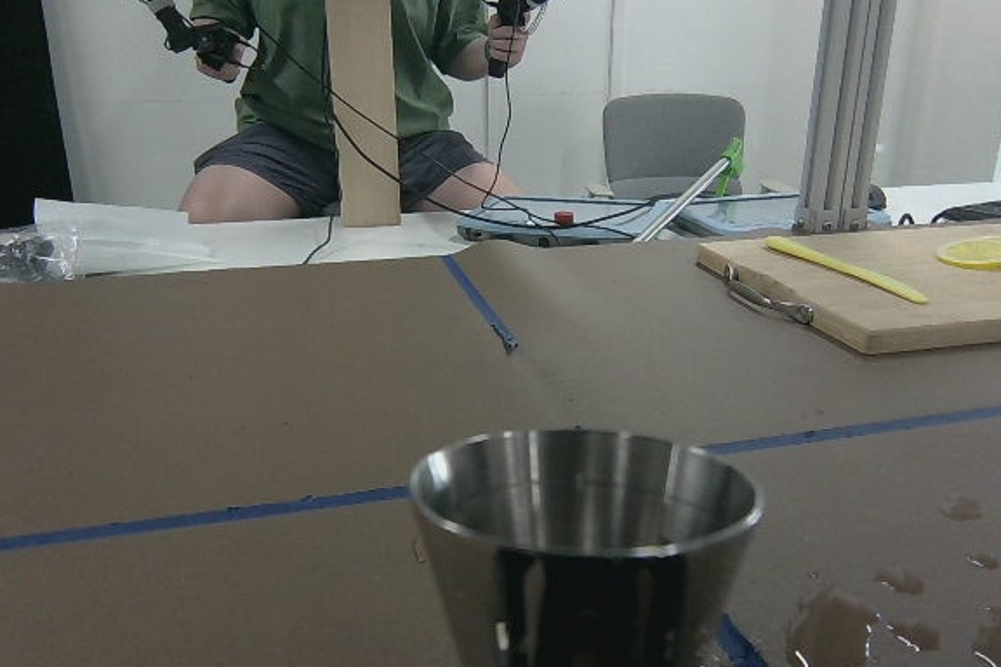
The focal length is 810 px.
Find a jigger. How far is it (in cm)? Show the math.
Pixel: (610, 636)
Edges: (437, 585), (729, 585)
Span in the image = 729 − 437 = 292 px
True span ≈ 6.2 cm
Depth = focal length × true span ÷ span in the image = 810 × 6.2 ÷ 292 = 17.2 cm
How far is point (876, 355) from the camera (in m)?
0.511
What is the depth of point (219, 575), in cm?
30.7
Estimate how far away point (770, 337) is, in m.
0.541
